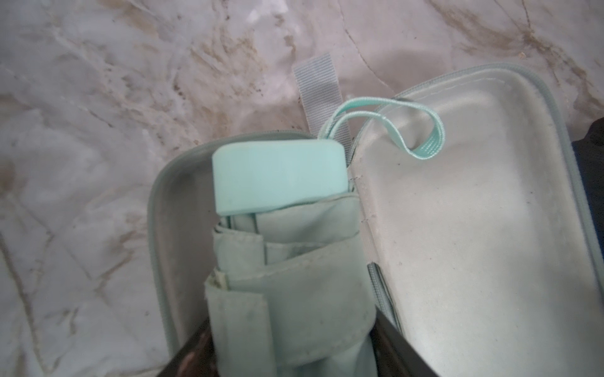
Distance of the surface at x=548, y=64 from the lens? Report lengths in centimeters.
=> 14.6 centimeters
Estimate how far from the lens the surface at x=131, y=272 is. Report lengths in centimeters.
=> 10.1 centimeters
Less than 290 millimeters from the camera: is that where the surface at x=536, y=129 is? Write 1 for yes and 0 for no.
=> 1
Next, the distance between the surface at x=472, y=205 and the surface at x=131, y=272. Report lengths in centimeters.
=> 18.4 centimeters
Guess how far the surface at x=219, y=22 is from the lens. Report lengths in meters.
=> 0.117 meters
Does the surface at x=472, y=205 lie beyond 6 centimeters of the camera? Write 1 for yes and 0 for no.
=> 1
